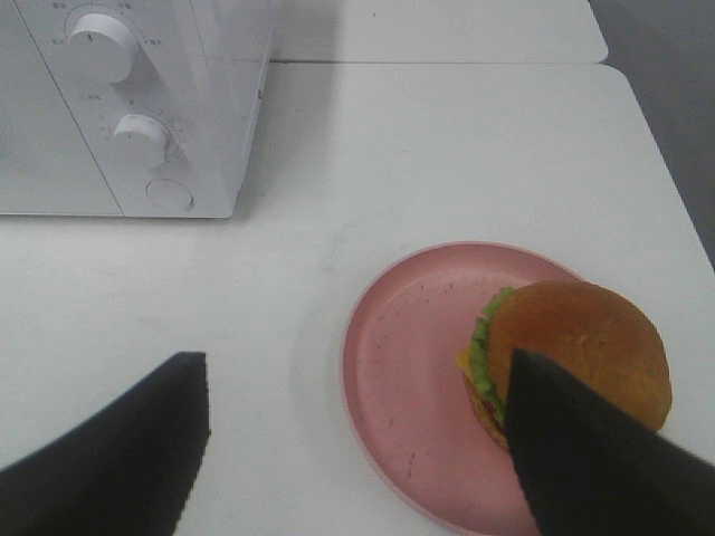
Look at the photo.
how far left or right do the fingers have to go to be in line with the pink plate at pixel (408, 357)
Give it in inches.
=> 1.7 in to the right
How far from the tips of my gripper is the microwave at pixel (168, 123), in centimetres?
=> 32.7 cm
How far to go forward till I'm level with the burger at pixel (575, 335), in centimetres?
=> 16.4 cm
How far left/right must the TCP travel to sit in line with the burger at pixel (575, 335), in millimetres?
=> 123 mm to the right
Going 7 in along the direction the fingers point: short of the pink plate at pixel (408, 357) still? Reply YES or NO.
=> YES
